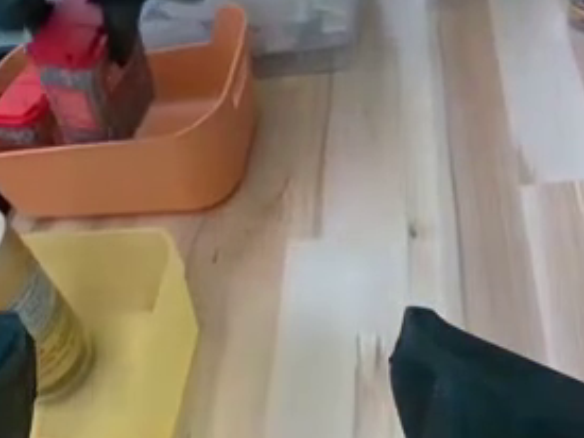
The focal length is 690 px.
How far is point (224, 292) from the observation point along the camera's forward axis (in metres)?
0.422

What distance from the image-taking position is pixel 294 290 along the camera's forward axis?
41.4 centimetres

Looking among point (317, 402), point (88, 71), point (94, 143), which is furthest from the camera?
point (94, 143)

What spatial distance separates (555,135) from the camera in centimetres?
45.5

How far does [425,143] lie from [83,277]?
23.7 centimetres

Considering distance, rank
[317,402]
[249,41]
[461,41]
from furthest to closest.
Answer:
[461,41]
[249,41]
[317,402]

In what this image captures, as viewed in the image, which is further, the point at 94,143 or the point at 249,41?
the point at 249,41

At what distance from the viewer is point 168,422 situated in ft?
1.165

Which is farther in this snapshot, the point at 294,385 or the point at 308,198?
the point at 308,198

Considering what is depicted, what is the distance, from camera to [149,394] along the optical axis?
0.330 metres

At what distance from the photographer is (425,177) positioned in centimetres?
45.3

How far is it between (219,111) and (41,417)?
213mm

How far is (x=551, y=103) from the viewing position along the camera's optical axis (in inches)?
18.67

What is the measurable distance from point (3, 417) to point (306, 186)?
396mm

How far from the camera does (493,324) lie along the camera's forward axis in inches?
14.73

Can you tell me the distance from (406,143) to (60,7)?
238mm

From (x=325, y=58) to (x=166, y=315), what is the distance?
0.288 metres

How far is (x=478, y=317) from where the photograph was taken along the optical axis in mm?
378

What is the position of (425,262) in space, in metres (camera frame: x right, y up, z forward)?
(0.072, -0.025, 0.409)

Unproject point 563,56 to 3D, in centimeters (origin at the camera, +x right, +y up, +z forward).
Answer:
(17.5, 10.8, 50.2)

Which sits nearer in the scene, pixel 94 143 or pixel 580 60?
pixel 94 143

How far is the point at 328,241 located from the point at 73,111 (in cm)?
17.8

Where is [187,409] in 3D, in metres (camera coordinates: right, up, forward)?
(-0.057, -0.105, 0.373)
